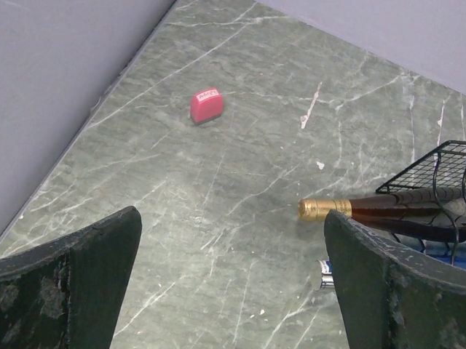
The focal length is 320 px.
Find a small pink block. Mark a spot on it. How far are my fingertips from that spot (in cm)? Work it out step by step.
Where the fingertips would meet: pixel (231, 213), depth: about 14.9 cm
Small pink block: pixel (205, 107), depth: about 42.6 cm
Ahead = object depth - fingertip depth = 42.6 - 14.9 = 27.7 cm
Right of the fingertips: about -4.7 cm
Down from the fingertips: about -11.1 cm
Straight-line distance = sqrt(ahead^2 + right^2 + down^2) = sqrt(27.7^2 + (-4.7)^2 + (-11.1)^2) = 30.2 cm
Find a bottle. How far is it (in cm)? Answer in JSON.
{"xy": [403, 212], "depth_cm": 39.1}
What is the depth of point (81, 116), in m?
0.432
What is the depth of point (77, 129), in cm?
42.9
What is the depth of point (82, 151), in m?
0.414
